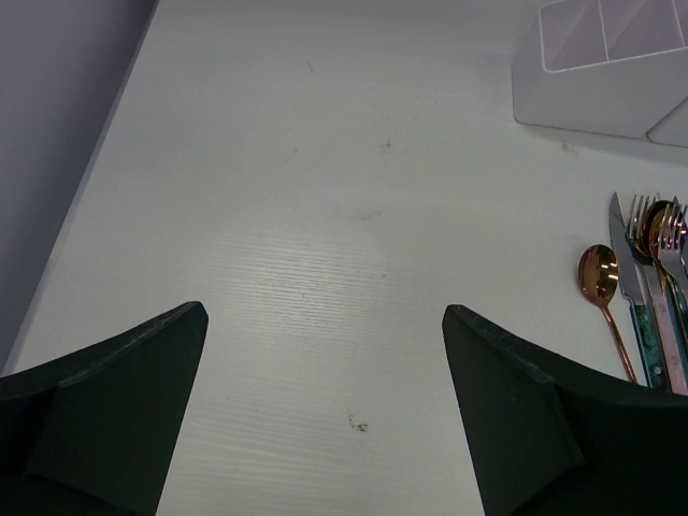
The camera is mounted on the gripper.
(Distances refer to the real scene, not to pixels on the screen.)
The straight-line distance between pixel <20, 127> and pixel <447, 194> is 40.5 cm.
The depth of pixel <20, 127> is 38.3 cm.
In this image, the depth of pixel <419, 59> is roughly 47.6 cm.
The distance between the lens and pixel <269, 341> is 35.1 cm.
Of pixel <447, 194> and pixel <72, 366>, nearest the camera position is pixel <72, 366>.
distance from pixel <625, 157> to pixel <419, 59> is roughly 24.5 cm
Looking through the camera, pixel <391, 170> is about 41.8 cm away.
